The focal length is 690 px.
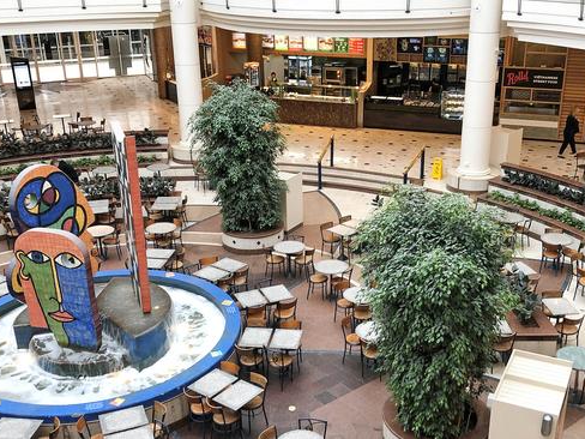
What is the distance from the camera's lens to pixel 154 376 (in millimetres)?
10470

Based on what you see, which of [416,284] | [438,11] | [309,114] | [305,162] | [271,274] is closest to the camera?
[416,284]

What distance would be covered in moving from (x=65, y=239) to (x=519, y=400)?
6.32 m

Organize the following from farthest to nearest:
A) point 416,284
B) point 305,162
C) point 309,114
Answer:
point 309,114, point 305,162, point 416,284

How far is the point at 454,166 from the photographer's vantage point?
20.1 meters

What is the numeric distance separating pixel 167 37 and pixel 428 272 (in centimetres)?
2458

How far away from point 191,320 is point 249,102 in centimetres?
516

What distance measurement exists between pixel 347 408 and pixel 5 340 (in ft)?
18.9

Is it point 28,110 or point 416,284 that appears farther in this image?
point 28,110

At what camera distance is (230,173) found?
14.5 meters

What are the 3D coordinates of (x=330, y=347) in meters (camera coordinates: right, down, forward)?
(0.65, 2.19, 11.75)

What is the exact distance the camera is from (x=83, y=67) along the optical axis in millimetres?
36334

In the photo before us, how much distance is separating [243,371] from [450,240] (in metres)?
4.49

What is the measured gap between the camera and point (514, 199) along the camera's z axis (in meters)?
16.7

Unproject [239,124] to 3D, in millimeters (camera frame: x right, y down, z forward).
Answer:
(-1120, -2005, 14465)

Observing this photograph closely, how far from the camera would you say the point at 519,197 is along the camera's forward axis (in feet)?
55.0

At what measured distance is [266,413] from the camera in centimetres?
1013

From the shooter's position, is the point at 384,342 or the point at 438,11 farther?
the point at 438,11

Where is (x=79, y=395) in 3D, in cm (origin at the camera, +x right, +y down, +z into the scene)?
(-308, 254, 1003)

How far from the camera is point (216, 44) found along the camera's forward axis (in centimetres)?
2792

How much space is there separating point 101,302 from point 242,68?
18.9 meters

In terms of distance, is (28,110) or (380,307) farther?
(28,110)

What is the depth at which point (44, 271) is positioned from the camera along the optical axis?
1000 centimetres
